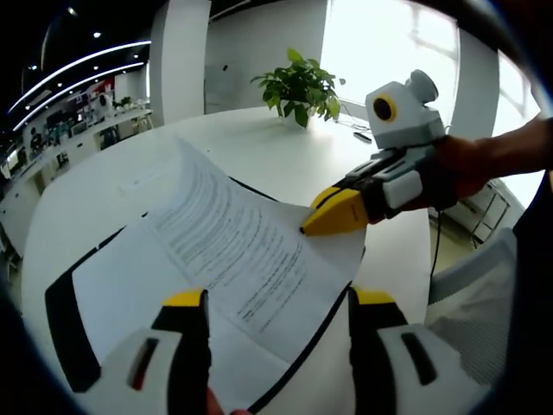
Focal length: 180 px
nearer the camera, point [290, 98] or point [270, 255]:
point [270, 255]
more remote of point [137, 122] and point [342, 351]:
point [137, 122]
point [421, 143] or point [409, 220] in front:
point [421, 143]
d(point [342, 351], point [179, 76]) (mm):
2994
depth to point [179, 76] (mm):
1792
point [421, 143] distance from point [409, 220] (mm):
263
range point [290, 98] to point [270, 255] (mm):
683
